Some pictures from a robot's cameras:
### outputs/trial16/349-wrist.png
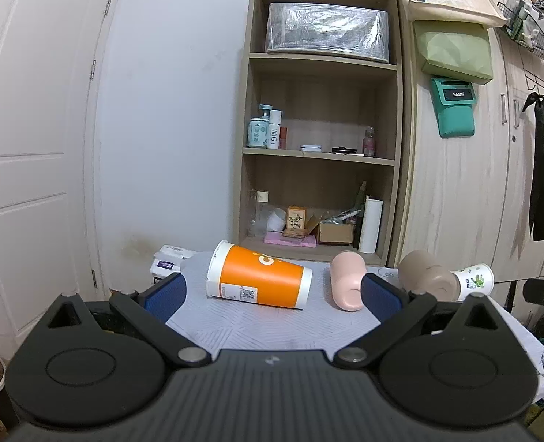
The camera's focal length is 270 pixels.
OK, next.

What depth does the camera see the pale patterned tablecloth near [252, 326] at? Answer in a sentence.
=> It's roughly 32.6 cm from the lens.
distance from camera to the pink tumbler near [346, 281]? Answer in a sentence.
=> Its depth is about 36.3 cm.
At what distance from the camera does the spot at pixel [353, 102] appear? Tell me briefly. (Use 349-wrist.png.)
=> 96.0 cm from the camera.
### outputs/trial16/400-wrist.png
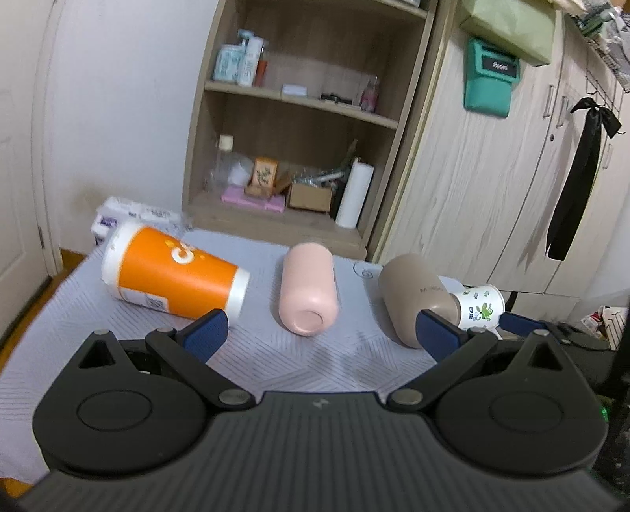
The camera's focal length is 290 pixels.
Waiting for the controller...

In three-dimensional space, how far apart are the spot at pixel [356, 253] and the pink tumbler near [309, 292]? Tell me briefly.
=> Straight line: 48.4 cm.
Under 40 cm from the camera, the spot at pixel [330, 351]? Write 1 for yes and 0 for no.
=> 1
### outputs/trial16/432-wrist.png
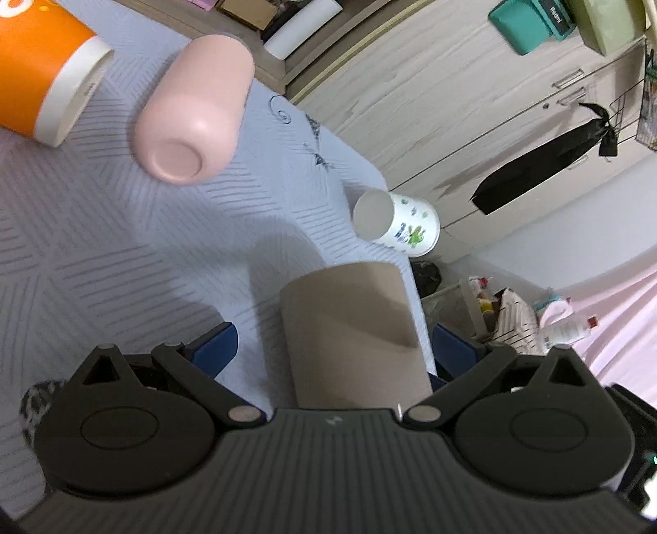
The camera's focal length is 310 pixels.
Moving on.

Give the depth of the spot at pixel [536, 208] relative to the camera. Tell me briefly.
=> Estimated at 105.8 cm.
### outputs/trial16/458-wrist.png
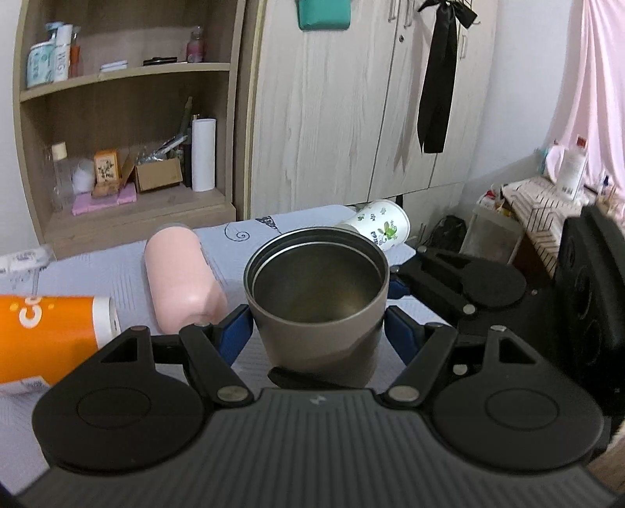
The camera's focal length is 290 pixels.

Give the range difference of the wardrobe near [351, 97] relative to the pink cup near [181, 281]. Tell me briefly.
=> Close to 45.3 cm.
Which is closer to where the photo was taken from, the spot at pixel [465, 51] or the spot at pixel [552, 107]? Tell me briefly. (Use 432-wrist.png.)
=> The spot at pixel [465, 51], by the look of it.
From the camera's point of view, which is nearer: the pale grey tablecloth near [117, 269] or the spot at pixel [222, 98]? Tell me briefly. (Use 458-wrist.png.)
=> Closer: the pale grey tablecloth near [117, 269]
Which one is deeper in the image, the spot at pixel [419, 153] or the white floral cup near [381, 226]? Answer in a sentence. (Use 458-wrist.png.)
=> The spot at pixel [419, 153], it's more distant.
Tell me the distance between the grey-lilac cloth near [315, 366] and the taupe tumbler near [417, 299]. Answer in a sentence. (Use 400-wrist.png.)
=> They're about 12.6 cm apart.
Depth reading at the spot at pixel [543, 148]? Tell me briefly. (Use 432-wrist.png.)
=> Depth: 60.7 cm.
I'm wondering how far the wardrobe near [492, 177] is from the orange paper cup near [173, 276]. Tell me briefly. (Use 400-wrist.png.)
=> 72.1 cm or so.
